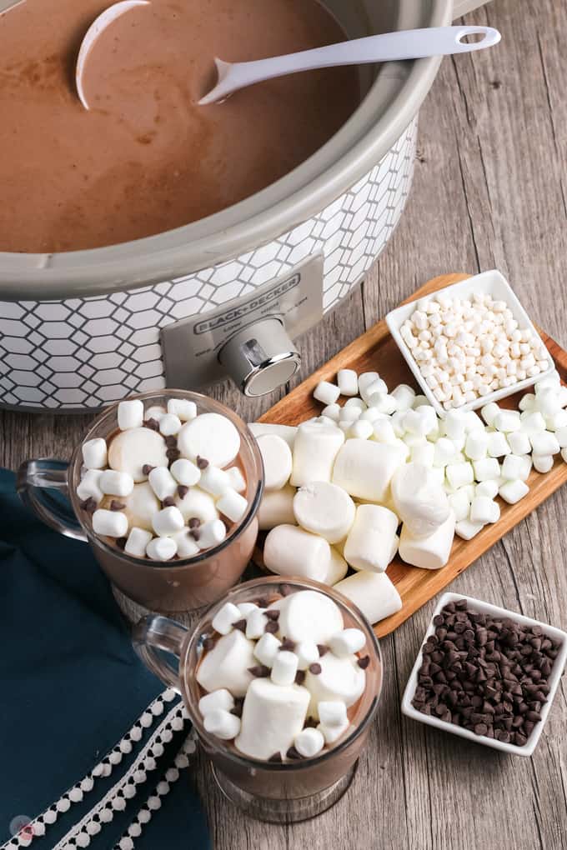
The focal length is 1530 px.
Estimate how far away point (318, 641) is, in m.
0.69
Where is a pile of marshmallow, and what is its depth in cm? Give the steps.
Location: (281, 677)
Edges: (220, 737), (341, 613)
Size in the image = √((341 - 220)² + (737 - 613)²) = 173 px
Actual size ≈ 7.7 cm
Depth = focal length × actual size / size in the image = 1530 × 7.7 / 173 = 68.1 cm
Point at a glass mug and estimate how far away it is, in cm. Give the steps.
Location: (243, 770)
Edges: (165, 617), (335, 801)
Size in the image = √((335 - 165)² + (801 - 617)²) = 251 px
Actual size ≈ 11.7 cm
Depth = focal length × actual size / size in the image = 1530 × 11.7 / 251 = 71.3 cm
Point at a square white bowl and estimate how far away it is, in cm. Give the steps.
Location: (466, 291)
Edges: (401, 352), (529, 316)
Size in the image = √((529 - 401)² + (352 - 316)²) = 133 px
Actual size ≈ 7.4 cm
Depth = focal length × actual size / size in the image = 1530 × 7.4 / 133 = 85.1 cm
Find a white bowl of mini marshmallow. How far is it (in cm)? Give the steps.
Location: (469, 342)
Edges: (389, 329), (551, 357)
Size in the image = √((551 - 389)² + (357 - 329)²) = 164 px
Actual size ≈ 9.0 cm
Depth = focal length × actual size / size in the image = 1530 × 9.0 / 164 = 84.0 cm
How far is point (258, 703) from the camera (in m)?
0.67
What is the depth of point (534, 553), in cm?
82.2
